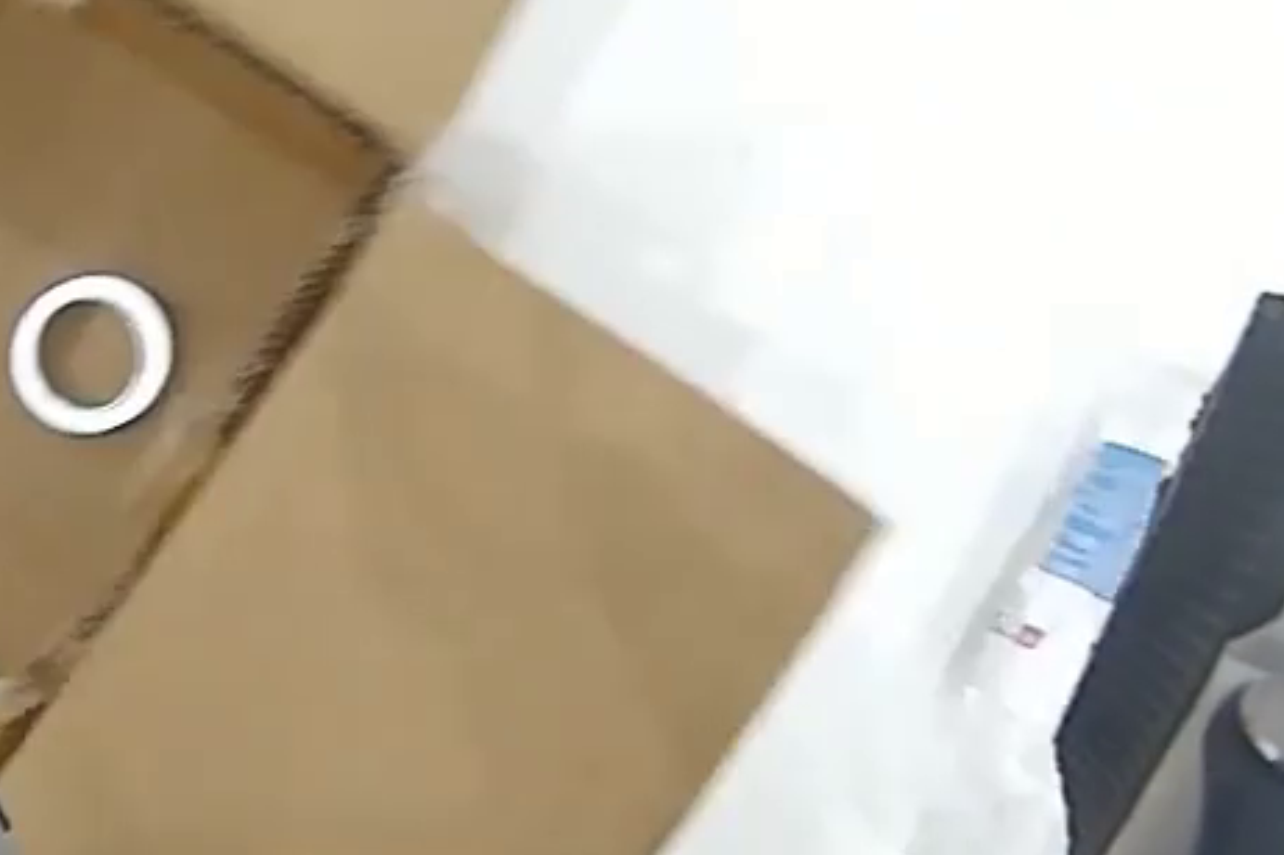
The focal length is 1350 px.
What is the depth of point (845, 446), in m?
0.43
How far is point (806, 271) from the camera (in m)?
0.44
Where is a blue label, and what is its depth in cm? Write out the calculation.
Location: (1087, 508)
Edges: (1078, 586), (1132, 446)
Apparent size = √((1132 − 1078)² + (586 − 446)²) = 150 px
Actual size ≈ 4.7 cm
Distance from the camera = focal length × actual size / apparent size = 1350 × 4.7 / 150 = 42.3 cm
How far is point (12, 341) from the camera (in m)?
0.43
